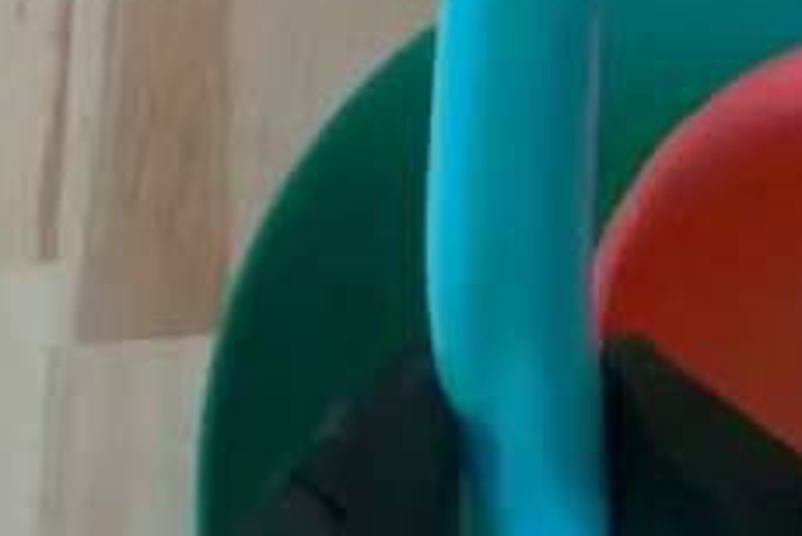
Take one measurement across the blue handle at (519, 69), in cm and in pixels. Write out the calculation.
Physical size: about 1.2 cm
Edges: (435, 67), (593, 72)
Size in the image = sqrt((593 - 435)^2 + (72 - 67)^2) = 158 px
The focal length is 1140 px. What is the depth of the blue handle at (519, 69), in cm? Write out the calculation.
Distance from the camera = focal length * physical size / size in the image = 1140 * 1.2 / 158 = 8.7 cm
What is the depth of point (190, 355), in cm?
27.5
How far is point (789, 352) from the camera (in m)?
0.253
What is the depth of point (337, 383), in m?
0.251
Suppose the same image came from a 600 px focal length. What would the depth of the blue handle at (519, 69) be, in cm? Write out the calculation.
Distance from the camera = focal length * physical size / size in the image = 600 * 1.2 / 158 = 4.6 cm
